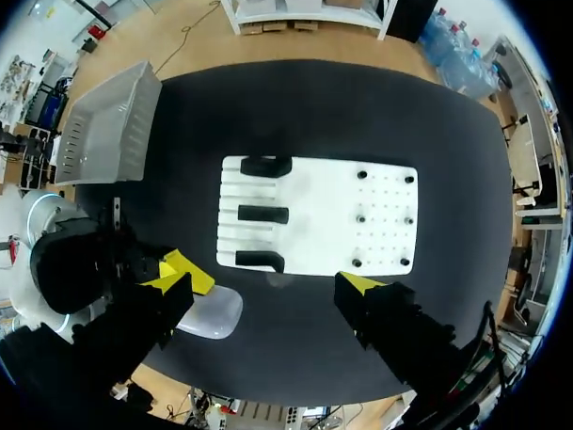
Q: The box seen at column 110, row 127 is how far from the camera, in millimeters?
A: 300 mm
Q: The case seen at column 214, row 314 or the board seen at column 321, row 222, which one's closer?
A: the case
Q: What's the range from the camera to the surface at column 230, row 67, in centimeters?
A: 27.9 cm
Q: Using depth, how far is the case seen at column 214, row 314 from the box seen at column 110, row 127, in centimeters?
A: 50.0 cm
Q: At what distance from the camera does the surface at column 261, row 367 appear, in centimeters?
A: 27.8 cm
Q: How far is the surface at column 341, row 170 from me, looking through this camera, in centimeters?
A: 26.3 cm
